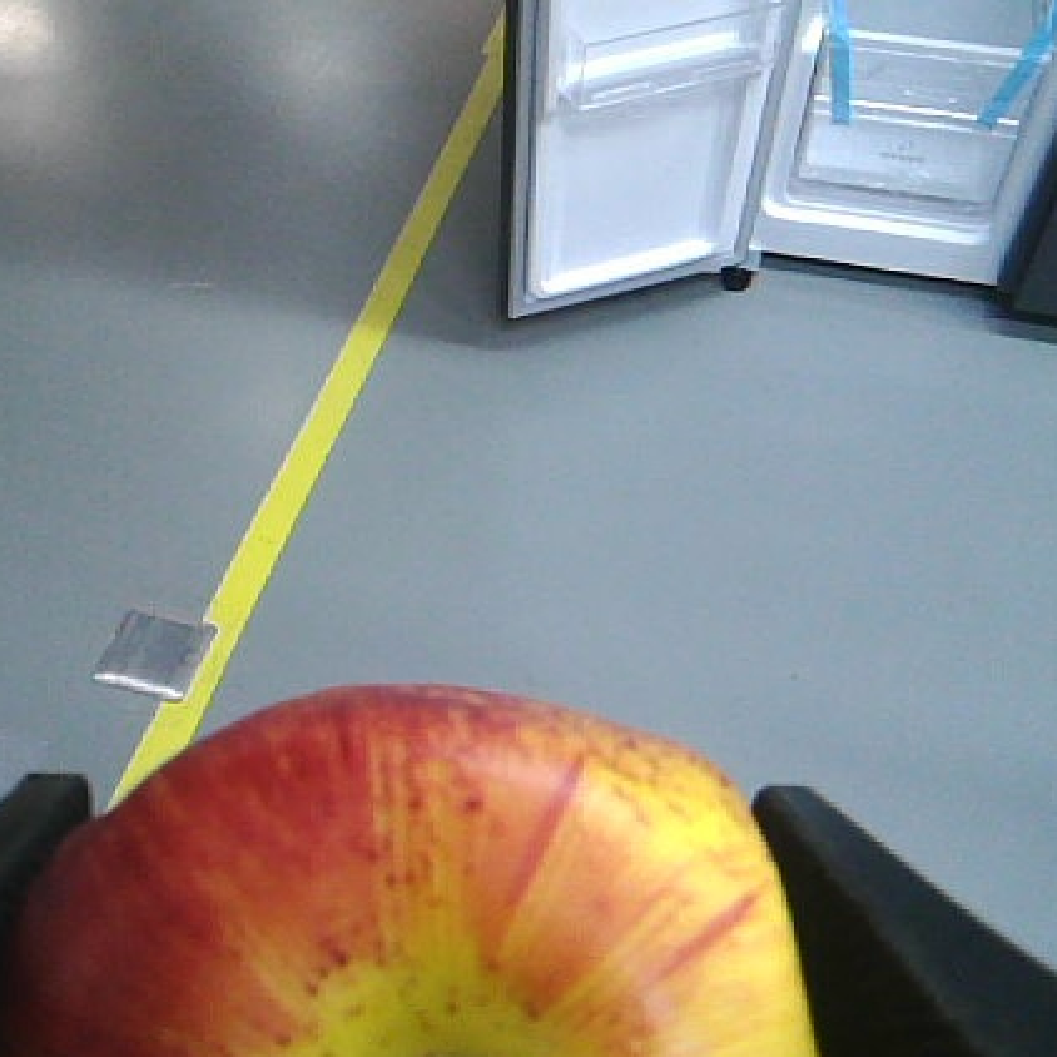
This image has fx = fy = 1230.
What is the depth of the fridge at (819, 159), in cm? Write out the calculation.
Physical size ≈ 75.7 cm
Edge pixels: (507, 159), (1050, 159)
Size in pixels = 1050 − 507 = 543 px
Depth = focal length × physical size / size in pixels = 1230 × 75.7 / 543 = 171.5 cm
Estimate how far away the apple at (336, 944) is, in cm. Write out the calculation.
Physical size ≈ 6.2 cm
Edge pixels: (8, 944), (792, 944)
Size in pixels = 792 − 8 = 784 px
Depth = focal length × physical size / size in pixels = 1230 × 6.2 / 784 = 9.7 cm
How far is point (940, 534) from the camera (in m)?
1.580
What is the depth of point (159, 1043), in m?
0.091
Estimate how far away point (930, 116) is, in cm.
174.1
